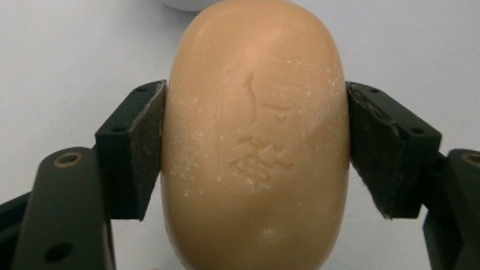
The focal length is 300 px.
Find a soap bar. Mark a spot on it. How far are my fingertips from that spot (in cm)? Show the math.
Where the fingertips would meet: at (249, 96), depth ≈ 10.8 cm
Soap bar: at (254, 166), depth ≈ 7.6 cm
Ahead = object depth - fingertip depth = 7.6 - 10.8 = -3.2 cm
Right of the fingertips ≈ 0.0 cm
Down from the fingertips ≈ 1.9 cm
Total distance = √(ahead² + right² + down²) = √((-3.2)² + 0.0² + 1.9²) = 3.7 cm
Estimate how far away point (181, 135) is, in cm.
8.0
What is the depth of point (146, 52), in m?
0.208
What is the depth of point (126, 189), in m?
0.074
